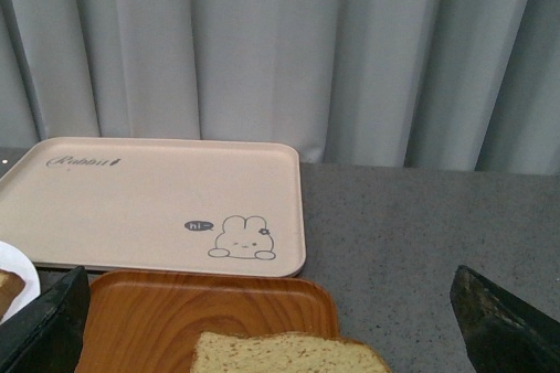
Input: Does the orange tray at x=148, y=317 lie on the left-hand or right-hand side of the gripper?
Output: left
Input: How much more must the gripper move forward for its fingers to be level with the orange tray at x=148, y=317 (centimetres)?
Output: 19.4 cm
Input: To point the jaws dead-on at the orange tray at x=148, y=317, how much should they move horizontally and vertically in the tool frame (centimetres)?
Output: left: 7.6 cm; down: 22.6 cm
